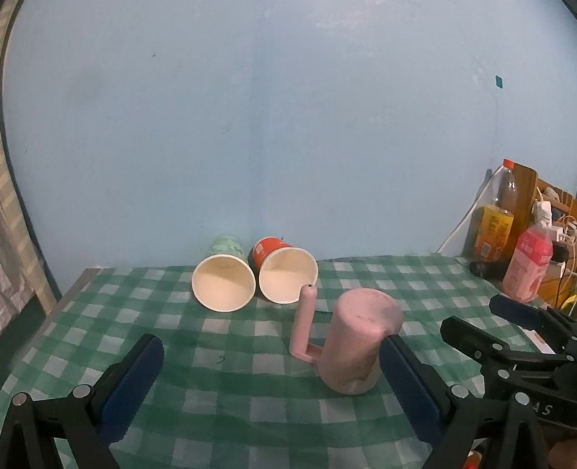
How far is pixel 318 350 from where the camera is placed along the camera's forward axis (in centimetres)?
29.1

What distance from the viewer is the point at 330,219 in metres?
0.49

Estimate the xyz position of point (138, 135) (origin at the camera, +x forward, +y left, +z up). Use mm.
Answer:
(370, 251, 177)

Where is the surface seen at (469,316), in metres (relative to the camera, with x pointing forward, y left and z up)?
(0.359, -0.321, -0.132)

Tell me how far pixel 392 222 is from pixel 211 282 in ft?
1.23

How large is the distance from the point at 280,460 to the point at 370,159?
18.57 inches

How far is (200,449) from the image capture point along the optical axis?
0.539ft

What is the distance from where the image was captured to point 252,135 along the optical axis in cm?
40.8

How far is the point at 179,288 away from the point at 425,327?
40.0 cm

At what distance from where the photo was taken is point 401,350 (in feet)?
0.30

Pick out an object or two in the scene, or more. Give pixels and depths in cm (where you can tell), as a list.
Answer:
- blue wall [271, 122]: 40.5 cm
- green checked tablecloth [228, 381]: 24.5 cm
- wooden rack [524, 185]

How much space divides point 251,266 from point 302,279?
0.12 meters

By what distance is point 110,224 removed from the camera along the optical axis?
0.42m

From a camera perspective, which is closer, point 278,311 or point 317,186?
point 278,311

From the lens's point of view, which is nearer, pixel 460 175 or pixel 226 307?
pixel 226 307

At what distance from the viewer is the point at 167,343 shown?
28.3cm

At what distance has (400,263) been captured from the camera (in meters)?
0.52
